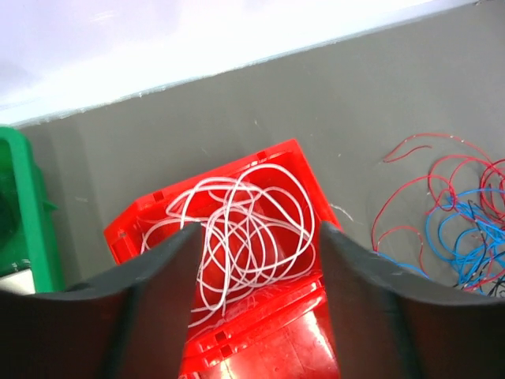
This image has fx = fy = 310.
Q: For someone behind the camera facing the same way, is the green tray located at <27, 229> on their right-hand side?
[A] no
[B] yes
A: [A]
Q: To centre the green tray located at <27, 229> in the frame, would a right or left pan of the camera help?
[A] left
[B] right
A: [A]
